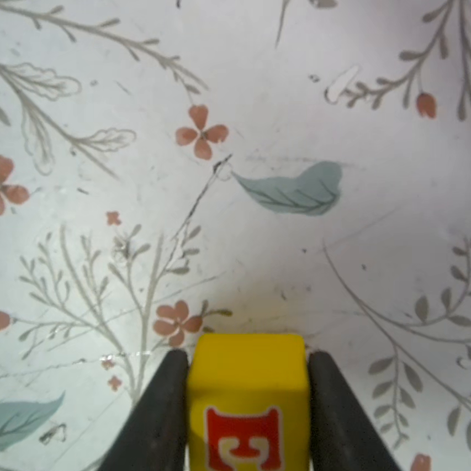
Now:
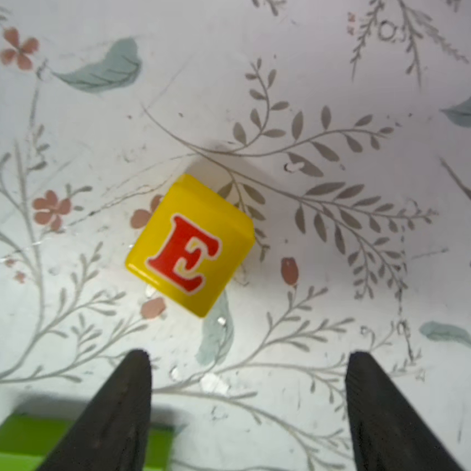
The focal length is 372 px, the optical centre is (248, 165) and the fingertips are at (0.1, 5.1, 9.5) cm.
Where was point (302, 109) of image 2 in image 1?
out of view
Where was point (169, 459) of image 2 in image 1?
out of view
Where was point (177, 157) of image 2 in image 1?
[341, 311]
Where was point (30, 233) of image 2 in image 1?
[142, 340]
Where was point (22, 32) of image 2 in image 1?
[212, 115]
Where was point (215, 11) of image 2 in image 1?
[446, 166]
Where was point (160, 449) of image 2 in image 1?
out of view
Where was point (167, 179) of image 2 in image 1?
[321, 331]
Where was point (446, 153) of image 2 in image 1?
out of view
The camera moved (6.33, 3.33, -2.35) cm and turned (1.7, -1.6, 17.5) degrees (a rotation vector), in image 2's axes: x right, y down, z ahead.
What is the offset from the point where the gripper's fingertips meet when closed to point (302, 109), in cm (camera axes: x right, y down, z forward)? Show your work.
Match in image 1: out of view, so can't triangulate
Depth by eye ≈ 12.4 cm
Right of the camera = (x - centre x) · depth / focal length = (302 - 248) · 12.4 / 372 = 1.8 cm
Down from the camera = (y - centre y) · depth / focal length = (109 - 165) · 12.4 / 372 = -1.9 cm
Offset = (right, down, depth) - fingertips = (1.8, -1.9, 12.4) - (0.1, 5.1, 9.5) = (1.7, -7.0, 2.9) cm
Would closing now pinch that exact spot? no
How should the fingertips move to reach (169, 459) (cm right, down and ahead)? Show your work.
Match in image 1: out of view, so can't triangulate
Depth by eye ≈ 13.0 cm
Right of the camera ≈ -2.7 cm
Down from the camera ≈ 9.6 cm
Offset = (right, down, depth) - fingertips = (-2.7, 9.6, 13.0) - (0.1, 5.1, 9.5) = (-2.8, 4.5, 3.5) cm
Would closing now pinch that exact spot? no
